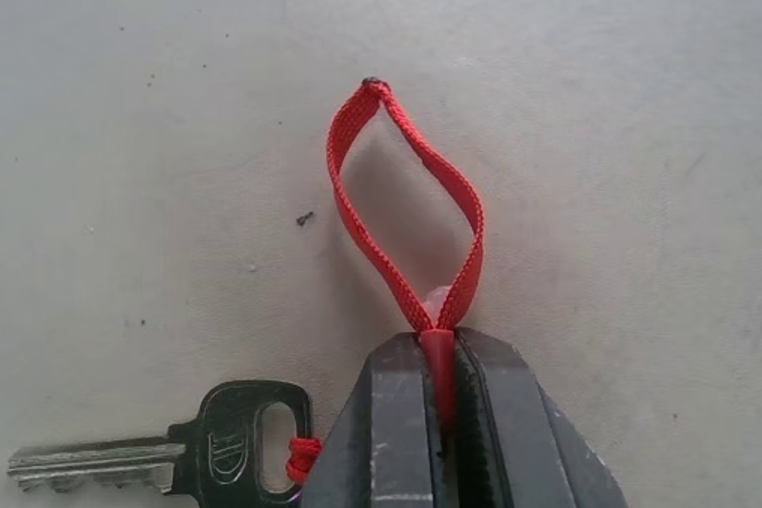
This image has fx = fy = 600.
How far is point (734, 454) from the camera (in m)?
0.093
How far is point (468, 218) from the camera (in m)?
0.107
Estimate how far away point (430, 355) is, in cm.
8.9
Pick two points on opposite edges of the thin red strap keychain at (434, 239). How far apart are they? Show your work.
Actual span ≈ 2.1 cm
Edge pixels: (376, 268), (482, 216)
Apparent span = √((482 − 376)² + (268 − 216)²) = 118 px
